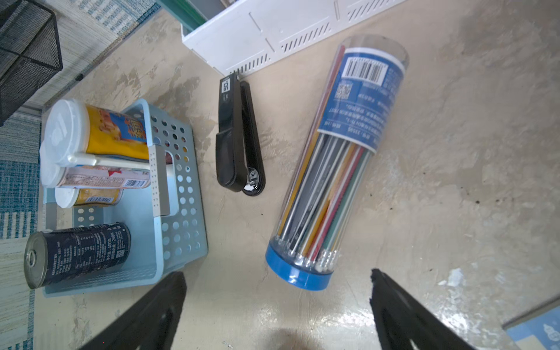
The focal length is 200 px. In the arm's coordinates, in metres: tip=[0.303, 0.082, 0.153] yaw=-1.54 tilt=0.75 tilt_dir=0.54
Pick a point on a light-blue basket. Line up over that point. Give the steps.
Light-blue basket: at (168, 238)
Spot straight below the gripper: (318, 251)
Offset right in the picture ≈ -0.168 m
Offset up in the picture ≈ 0.002 m
Picture right, in the arm's axes = (cos(yaw), sin(yaw)) = (cos(-1.54), sin(-1.54)) = (0.031, -1.000)
Picture up, in the arm's axes = (-sin(yaw), cos(yaw)) = (1.000, 0.031)
Move = offset right × picture right + offset up × picture up = -0.168 × (0.031, -1.000) + 0.002 × (1.000, 0.031) = (-0.003, 0.168) m
Goal = tip + move = (0.303, 0.082) + (-0.003, 0.168) = (0.300, 0.250) m
Length of the move = √((-0.003)² + 0.168²) = 0.168 m
Lined up already (within 0.02 m)? 0.168 ≥ 0.02, so no
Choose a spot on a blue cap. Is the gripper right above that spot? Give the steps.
Blue cap: at (310, 281)
Spot straight below the gripper: (318, 251)
Offset right in the picture ≈ -0.007 m
Offset up in the picture ≈ -0.023 m
Picture right, in the arm's axes = (cos(yaw), sin(yaw)) = (cos(-1.54), sin(-1.54)) = (0.031, -1.000)
Picture up, in the arm's axes = (-sin(yaw), cos(yaw)) = (1.000, 0.031)
Move = offset right × picture right + offset up × picture up = -0.007 × (0.031, -1.000) + (-0.023) × (1.000, 0.031) = (-0.023, 0.006) m
Goal = tip + move = (0.303, 0.082) + (-0.023, 0.006) = (0.280, 0.088) m
Length of the move = √((-0.023)² + 0.006²) = 0.024 m
Lined up (within 0.02 m)? 0.024 ≥ 0.02, so no
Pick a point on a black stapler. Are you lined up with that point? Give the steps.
Black stapler: at (240, 168)
Spot straight below the gripper: (318, 251)
Offset right in the picture ≈ -0.086 m
Offset up in the picture ≈ 0.076 m
Picture right, in the arm's axes = (cos(yaw), sin(yaw)) = (cos(-1.54), sin(-1.54)) = (0.031, -1.000)
Picture up, in the arm's axes = (-sin(yaw), cos(yaw)) = (1.000, 0.031)
Move = offset right × picture right + offset up × picture up = -0.086 × (0.031, -1.000) + 0.076 × (1.000, 0.031) = (0.073, 0.088) m
Goal = tip + move = (0.303, 0.082) + (0.073, 0.088) = (0.376, 0.170) m
Length of the move = √(0.073² + 0.088²) = 0.114 m
Lined up (within 0.02 m)? 0.114 ≥ 0.02, so no
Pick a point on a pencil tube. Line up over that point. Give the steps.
Pencil tube: at (370, 63)
Spot straight below the gripper: (318, 251)
Offset right in the picture ≈ 0.051 m
Offset up in the picture ≈ 0.142 m
Picture right, in the arm's axes = (cos(yaw), sin(yaw)) = (cos(-1.54), sin(-1.54)) = (0.031, -1.000)
Picture up, in the arm's axes = (-sin(yaw), cos(yaw)) = (1.000, 0.031)
Move = offset right × picture right + offset up × picture up = 0.051 × (0.031, -1.000) + 0.142 × (1.000, 0.031) = (0.144, -0.047) m
Goal = tip + move = (0.303, 0.082) + (0.144, -0.047) = (0.447, 0.035) m
Length of the move = √(0.144² + (-0.047)²) = 0.151 m
Lined up already (within 0.02 m)? 0.151 ≥ 0.02, so no
